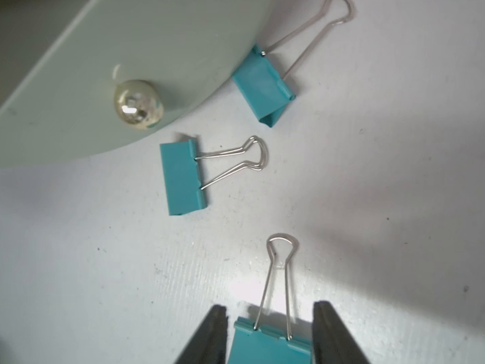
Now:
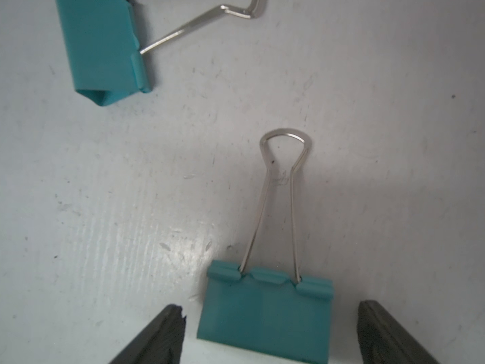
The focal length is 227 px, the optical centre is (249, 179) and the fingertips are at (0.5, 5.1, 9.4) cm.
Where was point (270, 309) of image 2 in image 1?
[270, 356]
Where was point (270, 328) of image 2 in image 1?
out of view
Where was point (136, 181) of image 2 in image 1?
[197, 259]
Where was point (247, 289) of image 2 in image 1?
[258, 339]
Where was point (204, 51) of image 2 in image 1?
[235, 185]
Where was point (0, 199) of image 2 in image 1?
[126, 263]
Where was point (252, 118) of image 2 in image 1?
[262, 225]
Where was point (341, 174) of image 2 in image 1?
[318, 265]
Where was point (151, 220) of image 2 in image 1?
[205, 285]
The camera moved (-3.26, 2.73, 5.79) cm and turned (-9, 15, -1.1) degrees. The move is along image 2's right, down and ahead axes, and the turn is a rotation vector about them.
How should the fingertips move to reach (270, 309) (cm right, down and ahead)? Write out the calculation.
Same point in image 1: (270, 356)
Lens distortion: small
Without the rotation = (270, 356) rotated by (9, -15, 1.1) degrees = (208, 306)
Parallax in x = 208 - 270 = -62 px
Pixels from centre = 208 - 249 = -41 px
Depth = (focal length × move right - pixels from centre × move ahead) / parallax = (227 × (-3.26) - (-41) × 5.79) / (-62) = (-740.02 - (-237.39)) / (-62) = -502.63 / (-62) = 8.1 cm
Right of the camera ≈ 0.7 cm
Down from the camera ≈ 4.3 cm
Offset = (right, down, depth) - fingertips = (0.7, 4.3, 8.1) - (0.5, 5.1, 9.4) = (0.2, -0.8, -1.3) cm
If I closed now, would that point be between the fingertips? maybe
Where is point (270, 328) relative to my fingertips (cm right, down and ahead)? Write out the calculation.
Same point in image 1: out of view, so can't triangulate
Depth by eye ≈ 8.6 cm
Right of the camera ≈ 0.7 cm
Down from the camera ≈ 5.3 cm
Offset = (right, down, depth) - fingertips = (0.7, 5.3, 8.6) - (0.5, 5.1, 9.4) = (0.2, 0.2, -0.8) cm
If I closed now, would that point be between the fingertips? yes
